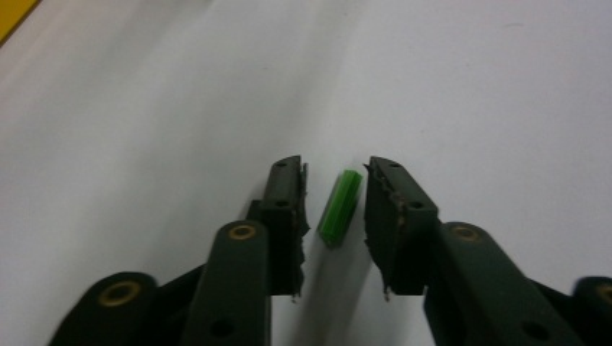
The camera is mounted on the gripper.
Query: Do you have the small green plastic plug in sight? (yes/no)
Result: yes
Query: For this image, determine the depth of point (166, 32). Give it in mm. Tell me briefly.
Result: I'd say 135 mm.
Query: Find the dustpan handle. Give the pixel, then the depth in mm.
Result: I can't spot any dustpan handle.
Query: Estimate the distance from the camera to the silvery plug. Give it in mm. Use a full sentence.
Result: I don't see the silvery plug anywhere in the frame.
